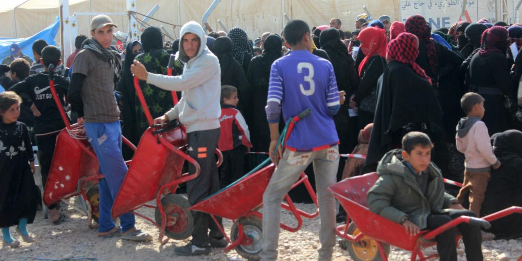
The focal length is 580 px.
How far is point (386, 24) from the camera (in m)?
10.62
